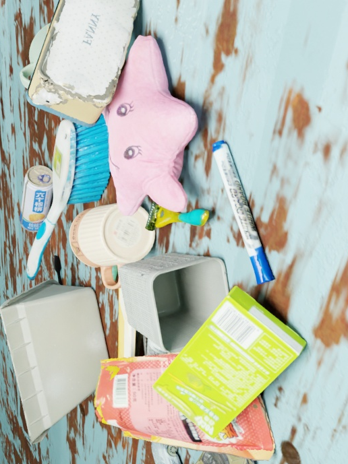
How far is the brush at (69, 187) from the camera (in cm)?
91.7
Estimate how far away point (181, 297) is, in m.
0.663
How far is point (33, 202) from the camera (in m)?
1.111
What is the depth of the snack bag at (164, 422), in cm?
71.5
